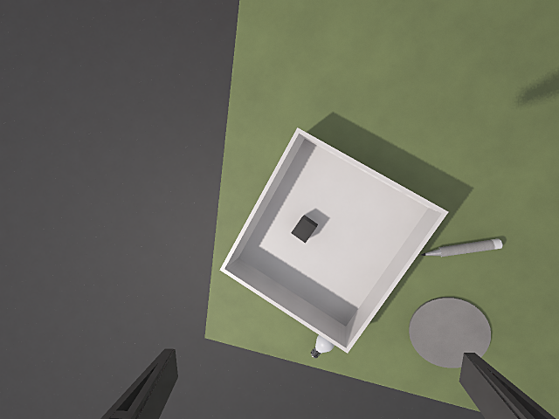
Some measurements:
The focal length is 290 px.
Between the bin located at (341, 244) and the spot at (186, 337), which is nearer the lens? Closer: the bin located at (341, 244)
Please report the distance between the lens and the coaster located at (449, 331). Roughly 14.8 inches.
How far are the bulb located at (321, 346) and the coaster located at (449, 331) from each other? 6.5 inches or so.
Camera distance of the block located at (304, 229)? The depth is 14.8 inches.
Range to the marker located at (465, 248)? 13.9 inches from the camera.
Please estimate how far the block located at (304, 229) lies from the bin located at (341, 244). Close to 2.3 inches.
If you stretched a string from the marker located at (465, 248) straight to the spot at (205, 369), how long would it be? About 47.4 inches, straight-line.
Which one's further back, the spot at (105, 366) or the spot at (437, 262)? Probably the spot at (105, 366).
